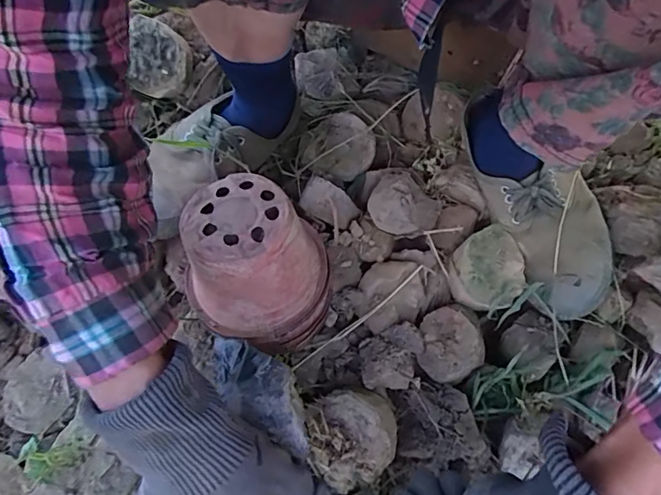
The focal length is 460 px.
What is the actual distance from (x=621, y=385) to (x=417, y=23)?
35.5 centimetres

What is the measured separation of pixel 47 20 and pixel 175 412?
0.601 feet

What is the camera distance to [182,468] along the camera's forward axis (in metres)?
0.227

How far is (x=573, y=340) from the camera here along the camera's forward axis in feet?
1.376

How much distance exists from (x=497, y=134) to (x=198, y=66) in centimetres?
31.4

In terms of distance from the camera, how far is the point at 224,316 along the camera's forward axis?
328 millimetres

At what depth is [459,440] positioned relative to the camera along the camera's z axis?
1.195ft

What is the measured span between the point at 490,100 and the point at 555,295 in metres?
0.192

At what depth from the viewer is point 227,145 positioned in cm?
41.5

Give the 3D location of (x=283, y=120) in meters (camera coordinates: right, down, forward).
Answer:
(-0.046, -0.125, 0.456)

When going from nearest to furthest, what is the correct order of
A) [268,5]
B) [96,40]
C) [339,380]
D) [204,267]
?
[96,40] → [268,5] → [204,267] → [339,380]

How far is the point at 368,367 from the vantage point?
0.381m

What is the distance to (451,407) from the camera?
0.374 meters

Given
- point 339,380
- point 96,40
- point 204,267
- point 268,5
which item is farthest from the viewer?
point 339,380

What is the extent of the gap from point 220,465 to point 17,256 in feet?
0.462

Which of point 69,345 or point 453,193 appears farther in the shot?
point 453,193

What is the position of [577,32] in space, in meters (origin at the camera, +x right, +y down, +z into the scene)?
(0.103, -0.090, 0.193)

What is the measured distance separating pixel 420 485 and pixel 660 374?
0.162 m

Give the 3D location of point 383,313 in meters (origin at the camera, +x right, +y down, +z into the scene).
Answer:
(0.046, 0.057, 0.403)

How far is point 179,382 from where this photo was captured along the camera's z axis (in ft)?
0.764

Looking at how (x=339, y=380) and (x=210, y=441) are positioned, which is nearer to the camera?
(x=210, y=441)

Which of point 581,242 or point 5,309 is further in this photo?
point 5,309

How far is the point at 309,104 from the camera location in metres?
0.504
